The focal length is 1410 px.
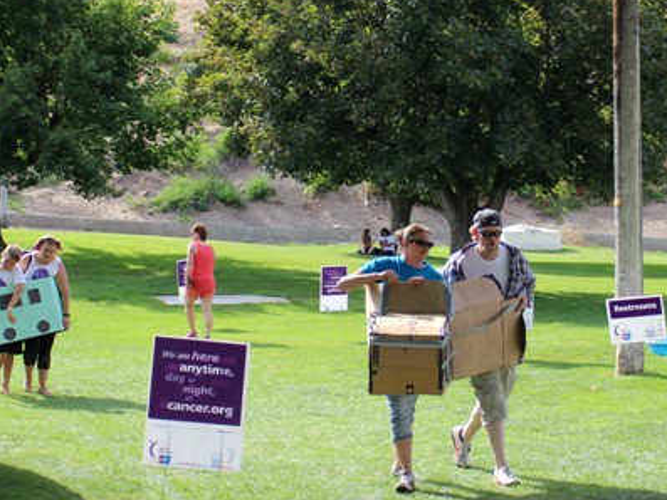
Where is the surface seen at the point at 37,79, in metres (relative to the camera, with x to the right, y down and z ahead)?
(-8.36, -4.82, 40.17)

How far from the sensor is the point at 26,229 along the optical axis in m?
54.8

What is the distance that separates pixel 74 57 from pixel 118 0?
12.7ft

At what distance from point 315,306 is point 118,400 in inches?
637

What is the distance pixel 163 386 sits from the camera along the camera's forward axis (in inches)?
333

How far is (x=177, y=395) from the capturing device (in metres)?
8.47

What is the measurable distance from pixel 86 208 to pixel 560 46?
114 ft

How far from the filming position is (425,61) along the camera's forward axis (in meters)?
32.0

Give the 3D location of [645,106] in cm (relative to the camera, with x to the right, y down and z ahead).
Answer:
(728, -335, 3268)

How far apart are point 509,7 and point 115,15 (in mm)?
13190

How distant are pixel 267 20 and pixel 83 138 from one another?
875 cm

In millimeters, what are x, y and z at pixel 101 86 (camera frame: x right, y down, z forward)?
(-6520, -4611, 39929)

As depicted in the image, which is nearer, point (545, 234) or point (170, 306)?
point (170, 306)

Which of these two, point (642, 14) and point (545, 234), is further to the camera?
point (545, 234)

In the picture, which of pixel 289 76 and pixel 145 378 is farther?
pixel 289 76

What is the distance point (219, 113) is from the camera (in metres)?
36.0

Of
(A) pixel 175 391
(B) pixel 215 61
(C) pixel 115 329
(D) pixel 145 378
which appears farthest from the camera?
(B) pixel 215 61

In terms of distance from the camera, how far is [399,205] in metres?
48.7

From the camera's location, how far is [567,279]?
4194 cm

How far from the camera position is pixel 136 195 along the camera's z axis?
225 feet

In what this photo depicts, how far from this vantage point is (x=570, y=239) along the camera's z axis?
70060 mm

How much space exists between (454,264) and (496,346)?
26.3 inches

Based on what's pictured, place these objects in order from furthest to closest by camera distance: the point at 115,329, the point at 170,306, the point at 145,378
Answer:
the point at 170,306
the point at 115,329
the point at 145,378
